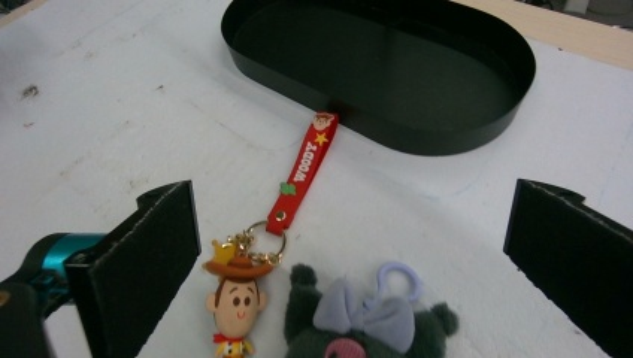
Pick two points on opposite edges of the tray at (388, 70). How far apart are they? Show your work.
Actual size ≈ 23.9 cm
Edge pixels: (250, 78), (533, 78)
Size in pixels = 533 - 250 = 283 px
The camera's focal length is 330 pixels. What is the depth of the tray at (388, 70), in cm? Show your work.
Depth = focal length · actual size / size in pixels = 330 · 23.9 / 283 = 27.9 cm
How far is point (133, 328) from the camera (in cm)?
6.2
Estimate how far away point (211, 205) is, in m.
0.24
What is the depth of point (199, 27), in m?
0.37
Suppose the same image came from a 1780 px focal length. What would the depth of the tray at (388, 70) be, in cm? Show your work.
Depth = focal length · actual size / size in pixels = 1780 · 23.9 / 283 = 150.3 cm
